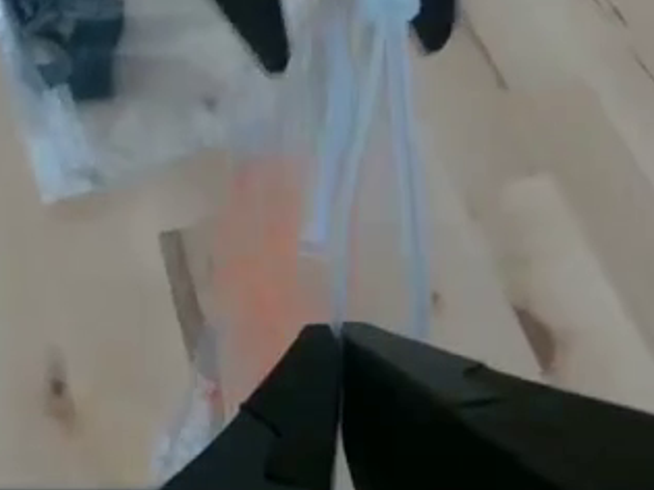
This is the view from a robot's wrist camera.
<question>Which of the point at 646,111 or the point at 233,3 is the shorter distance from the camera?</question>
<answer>the point at 233,3</answer>
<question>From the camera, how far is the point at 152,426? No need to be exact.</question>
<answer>245 millimetres</answer>
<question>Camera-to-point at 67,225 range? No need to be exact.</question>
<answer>276 millimetres</answer>
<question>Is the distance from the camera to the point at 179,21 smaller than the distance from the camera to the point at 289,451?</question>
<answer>no</answer>
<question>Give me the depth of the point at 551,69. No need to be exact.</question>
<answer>339 millimetres</answer>
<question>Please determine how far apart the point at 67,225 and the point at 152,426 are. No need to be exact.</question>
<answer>94 millimetres</answer>
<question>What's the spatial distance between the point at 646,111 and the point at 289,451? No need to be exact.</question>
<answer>323 millimetres</answer>
